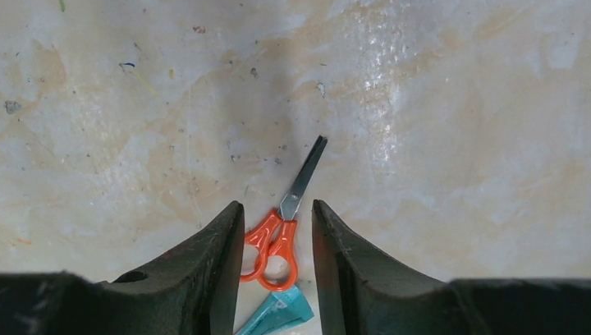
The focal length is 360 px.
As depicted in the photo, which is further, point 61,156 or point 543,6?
point 61,156

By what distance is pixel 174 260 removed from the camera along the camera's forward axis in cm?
8.3

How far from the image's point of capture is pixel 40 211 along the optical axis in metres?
0.177

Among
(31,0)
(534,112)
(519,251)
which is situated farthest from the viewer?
(519,251)

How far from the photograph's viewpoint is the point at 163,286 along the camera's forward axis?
0.065m

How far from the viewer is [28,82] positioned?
0.151 meters

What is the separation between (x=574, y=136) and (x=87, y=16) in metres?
0.224

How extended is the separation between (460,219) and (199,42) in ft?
0.505

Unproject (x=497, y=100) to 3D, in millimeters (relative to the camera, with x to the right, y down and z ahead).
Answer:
(91, -30, 160)

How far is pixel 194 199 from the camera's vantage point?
0.580 ft

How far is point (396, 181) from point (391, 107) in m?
0.038

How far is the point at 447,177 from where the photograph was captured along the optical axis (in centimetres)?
17.6

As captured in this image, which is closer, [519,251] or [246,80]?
[246,80]

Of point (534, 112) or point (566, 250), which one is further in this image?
point (566, 250)

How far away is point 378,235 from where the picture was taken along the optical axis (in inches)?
7.42

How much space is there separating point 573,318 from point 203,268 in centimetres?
6.6

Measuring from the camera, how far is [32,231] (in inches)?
7.17

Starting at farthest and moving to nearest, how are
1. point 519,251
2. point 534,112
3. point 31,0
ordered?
point 519,251 → point 534,112 → point 31,0

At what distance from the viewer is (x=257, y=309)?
20.7cm

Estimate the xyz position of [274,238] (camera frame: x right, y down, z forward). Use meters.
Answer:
(-0.011, 0.037, 0.186)

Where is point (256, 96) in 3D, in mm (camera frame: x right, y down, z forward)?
(-17, -31, 156)

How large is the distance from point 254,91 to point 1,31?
0.352 feet

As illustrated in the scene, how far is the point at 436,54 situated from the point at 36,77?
0.173 m
